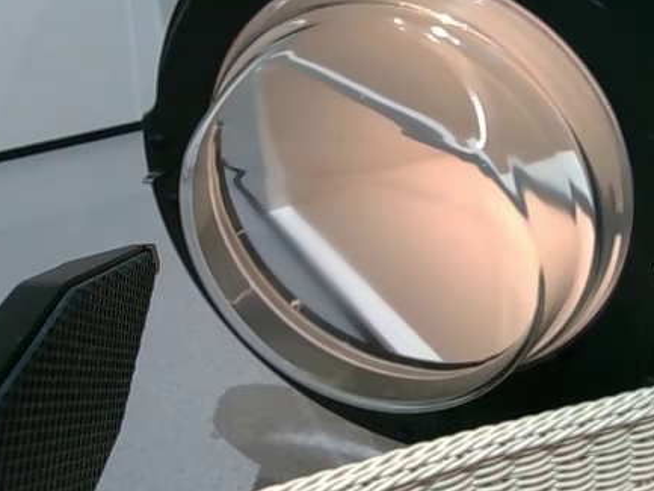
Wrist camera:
### Measure point (323,236) to point (311,163), straight line. Report lengths in meters. Digits only.
0.049

### Say the depth of point (323,236). Report lengths in meters. Digits only.
0.377

### Estimate depth: point (639,256). Report lengths in meters. Digits only.
0.331

### Distance of point (429,165) relative to point (444,324)? Report lengths in meters. Digits only.
0.104

### How much farther into the scene does point (375,302) lie than point (429,165)? Report lengths in meters. Digits only.
0.063

